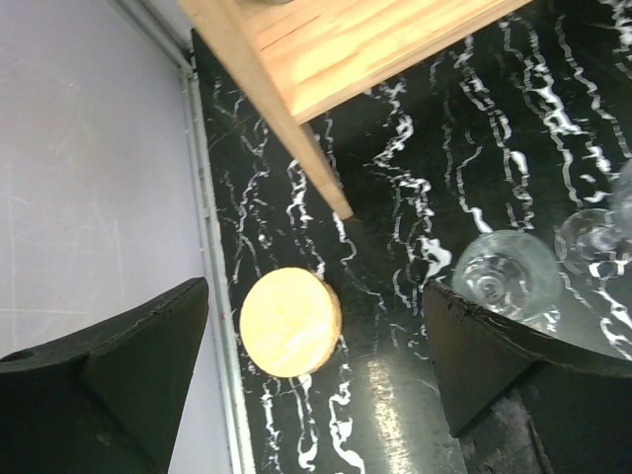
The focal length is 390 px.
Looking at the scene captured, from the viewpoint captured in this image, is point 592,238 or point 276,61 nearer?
point 276,61

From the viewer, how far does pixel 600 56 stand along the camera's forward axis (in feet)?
1.31

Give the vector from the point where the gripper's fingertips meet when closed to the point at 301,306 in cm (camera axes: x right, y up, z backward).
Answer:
(-1.4, -4.6, -23.2)

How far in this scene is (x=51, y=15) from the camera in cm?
36.0

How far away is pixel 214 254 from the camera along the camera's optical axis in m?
0.47

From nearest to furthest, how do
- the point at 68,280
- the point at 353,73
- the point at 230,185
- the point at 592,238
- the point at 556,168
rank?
the point at 353,73 < the point at 68,280 < the point at 592,238 < the point at 556,168 < the point at 230,185

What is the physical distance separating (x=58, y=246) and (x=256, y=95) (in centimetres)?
21.3

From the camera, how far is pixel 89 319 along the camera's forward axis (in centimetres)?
31.0

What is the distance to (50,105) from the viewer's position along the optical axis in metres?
0.33

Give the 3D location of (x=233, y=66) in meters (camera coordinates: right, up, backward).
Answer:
(-0.040, 0.082, -0.180)

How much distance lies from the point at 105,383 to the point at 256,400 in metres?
0.37

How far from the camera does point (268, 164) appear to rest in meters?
0.48

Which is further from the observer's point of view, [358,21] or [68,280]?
[68,280]

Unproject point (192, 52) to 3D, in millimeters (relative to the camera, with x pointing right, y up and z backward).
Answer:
(-183, 274, -556)

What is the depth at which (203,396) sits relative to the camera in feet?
1.34

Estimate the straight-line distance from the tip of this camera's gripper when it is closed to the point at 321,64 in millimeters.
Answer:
152

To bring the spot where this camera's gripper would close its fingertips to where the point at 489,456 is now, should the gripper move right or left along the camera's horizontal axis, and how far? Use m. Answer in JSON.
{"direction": "right", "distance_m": 0.043}

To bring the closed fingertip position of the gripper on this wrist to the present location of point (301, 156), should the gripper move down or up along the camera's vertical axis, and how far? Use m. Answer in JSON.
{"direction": "up", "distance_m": 0.080}

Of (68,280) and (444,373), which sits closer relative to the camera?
(444,373)

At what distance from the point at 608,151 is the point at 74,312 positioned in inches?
19.91

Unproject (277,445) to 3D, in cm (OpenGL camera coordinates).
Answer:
(-4.1, -21.3, -39.7)

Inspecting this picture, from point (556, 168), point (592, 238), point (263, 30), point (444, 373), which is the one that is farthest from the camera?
point (556, 168)

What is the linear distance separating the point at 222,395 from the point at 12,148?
0.31 meters

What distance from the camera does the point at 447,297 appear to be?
0.12 meters

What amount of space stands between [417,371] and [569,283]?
0.17m

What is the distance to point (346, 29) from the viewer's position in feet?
0.77

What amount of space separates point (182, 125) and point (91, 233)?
0.25 meters
